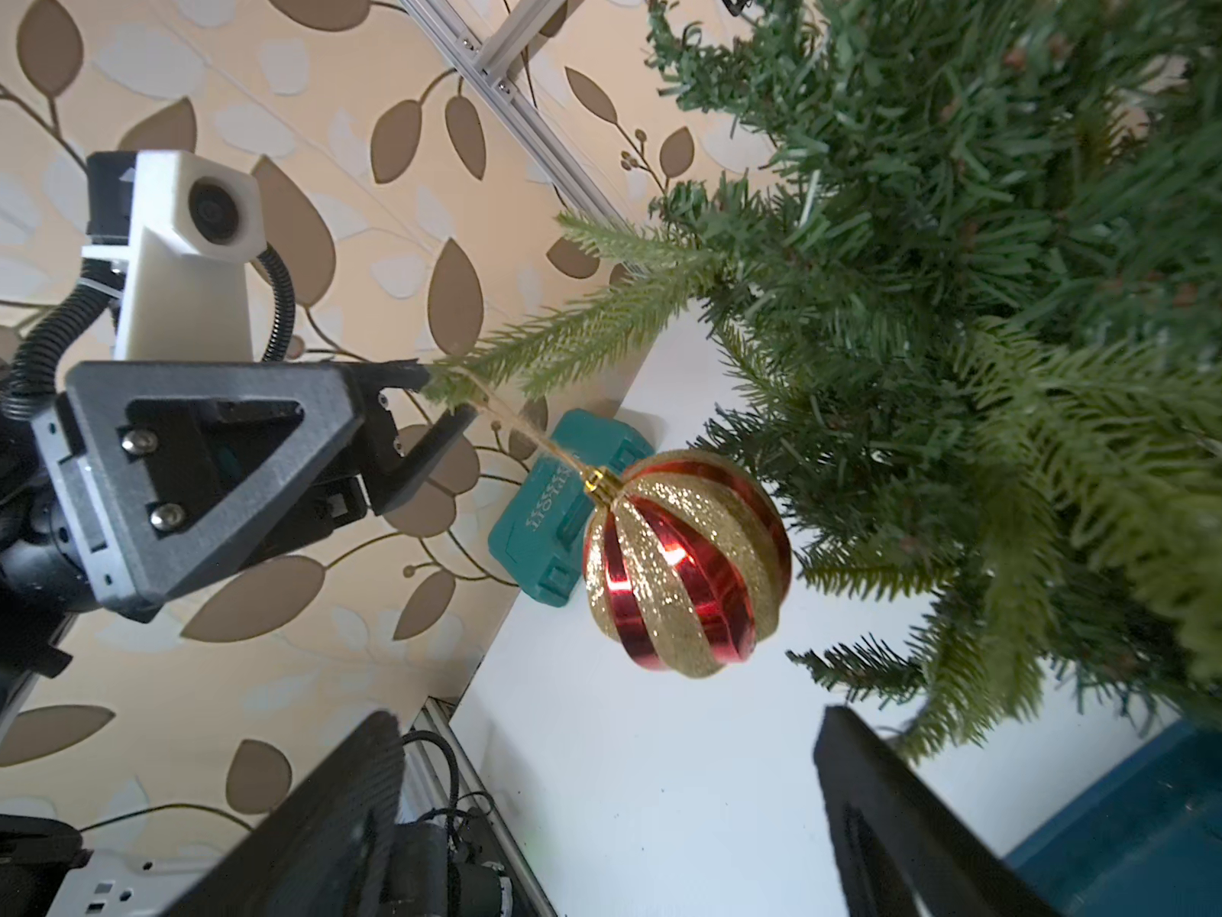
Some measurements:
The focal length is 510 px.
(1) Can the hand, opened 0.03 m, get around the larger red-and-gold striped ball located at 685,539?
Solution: no
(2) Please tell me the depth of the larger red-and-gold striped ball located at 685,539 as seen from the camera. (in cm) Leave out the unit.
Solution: 16.8
